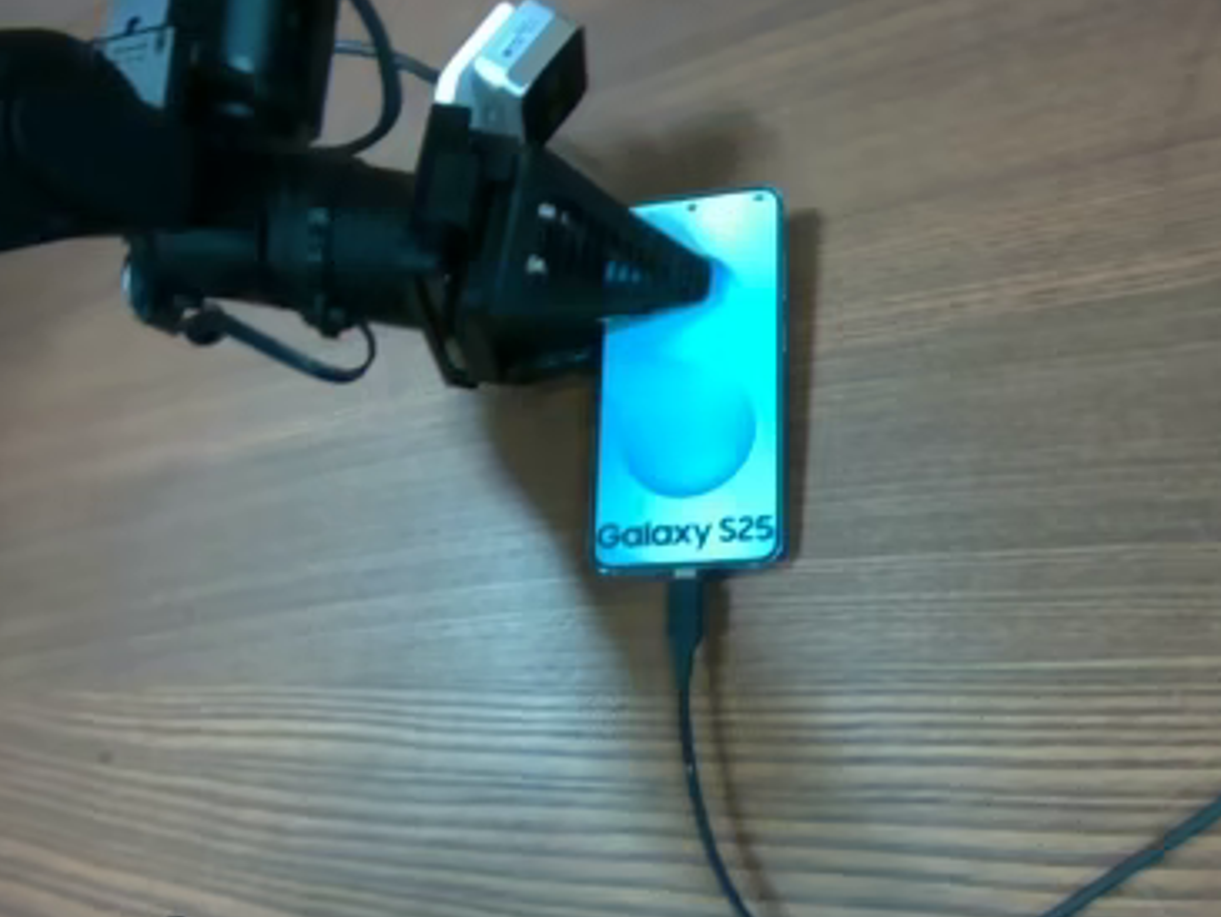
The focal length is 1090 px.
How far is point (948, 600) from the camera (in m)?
0.342
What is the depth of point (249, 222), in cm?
37.0
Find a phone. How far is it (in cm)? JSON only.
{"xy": [694, 396], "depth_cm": 39.0}
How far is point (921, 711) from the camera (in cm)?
33.6
